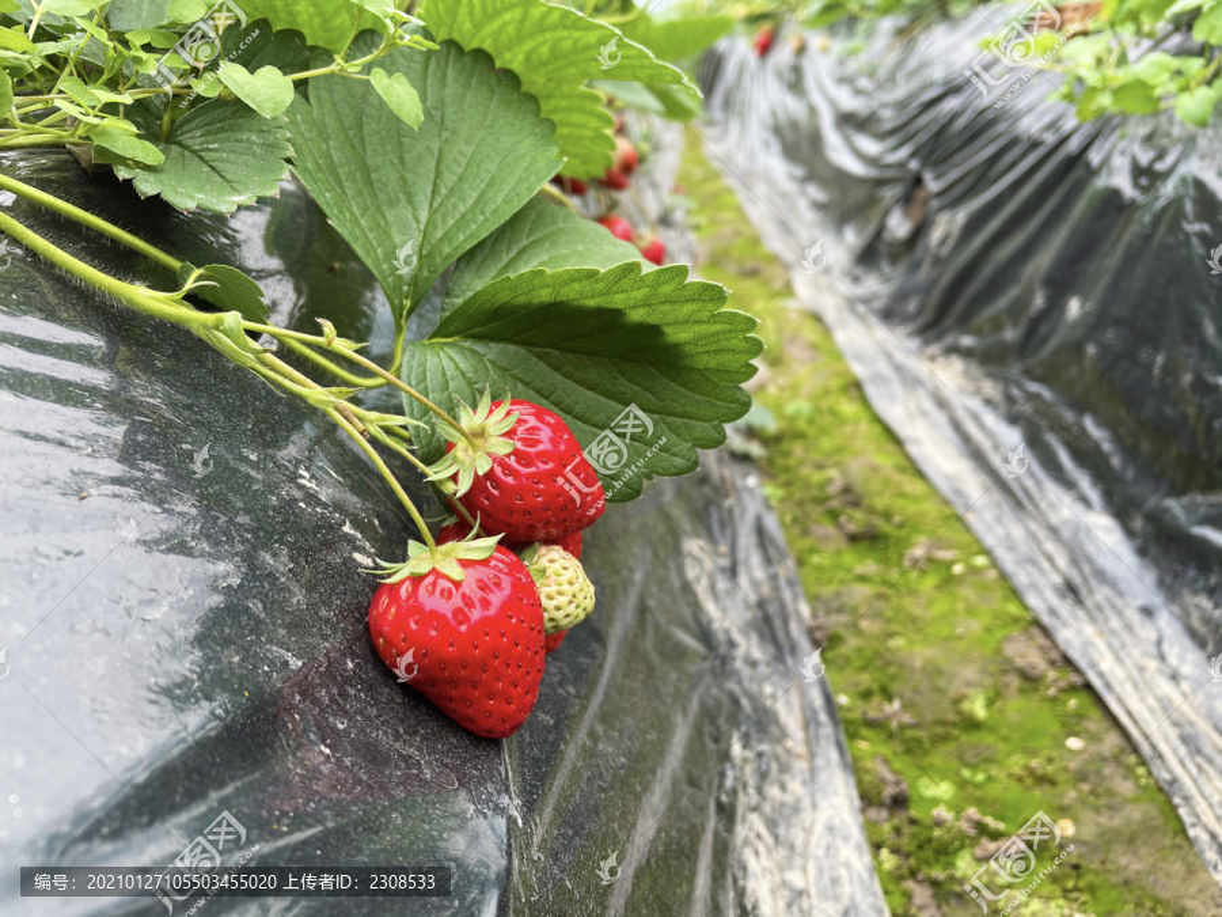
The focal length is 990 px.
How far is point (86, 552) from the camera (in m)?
0.18
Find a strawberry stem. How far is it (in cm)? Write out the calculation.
Position in the image: (361, 363)
Opposite edges: (242, 322), (473, 442)
Apparent span = sqrt((473 - 242)^2 + (442 - 322)^2) = 260 px
Physical span ≈ 5.0 cm
Distance from the camera = focal length * physical span / apparent span = 990 * 5.0 / 260 = 19.0 cm
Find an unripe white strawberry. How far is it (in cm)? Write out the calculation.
Position in the image: (560, 586)
Opposite edges: (542, 545), (575, 624)
Apparent span = sqrt((575 - 542)^2 + (624 - 545)^2) = 86 px
Physical span ≈ 1.9 cm
Distance from the camera = focal length * physical span / apparent span = 990 * 1.9 / 86 = 21.9 cm
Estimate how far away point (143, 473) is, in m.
0.19
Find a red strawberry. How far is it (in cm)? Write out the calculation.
Position in the image: (463, 633)
Opposite edges: (410, 545), (520, 724)
Apparent span = sqrt((520 - 410)^2 + (724 - 545)^2) = 210 px
Physical span ≈ 4.1 cm
Distance from the camera = focal length * physical span / apparent span = 990 * 4.1 / 210 = 19.3 cm
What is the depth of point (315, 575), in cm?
20.5
